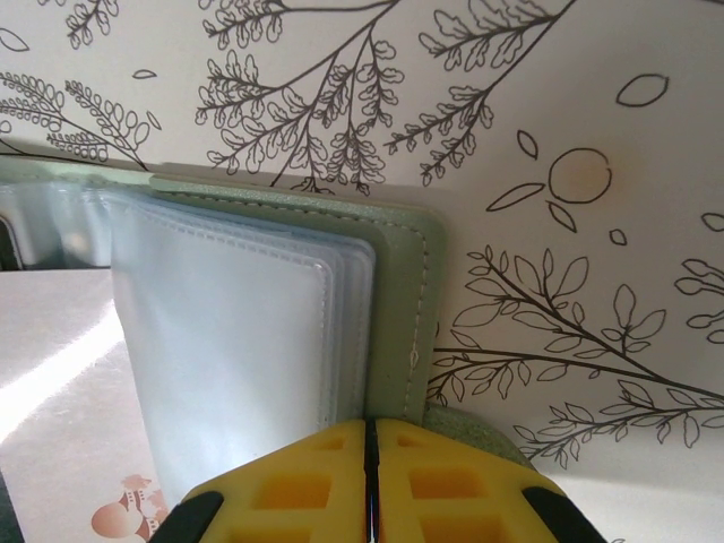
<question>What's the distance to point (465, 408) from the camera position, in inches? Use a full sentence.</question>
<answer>The camera sees point (465, 408) at a depth of 3.5 inches.</answer>
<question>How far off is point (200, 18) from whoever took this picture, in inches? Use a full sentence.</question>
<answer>The range from the camera to point (200, 18) is 2.9 inches.</answer>
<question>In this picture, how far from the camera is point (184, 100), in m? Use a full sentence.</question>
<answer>The estimated depth of point (184, 100) from the camera is 0.080 meters.</answer>
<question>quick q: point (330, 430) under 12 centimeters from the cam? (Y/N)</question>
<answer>Y.</answer>
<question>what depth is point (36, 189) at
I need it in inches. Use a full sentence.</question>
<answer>The distance from the camera to point (36, 189) is 3.6 inches.</answer>
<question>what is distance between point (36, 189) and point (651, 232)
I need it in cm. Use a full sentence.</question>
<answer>The actual distance between point (36, 189) and point (651, 232) is close to 11.8 centimeters.</answer>
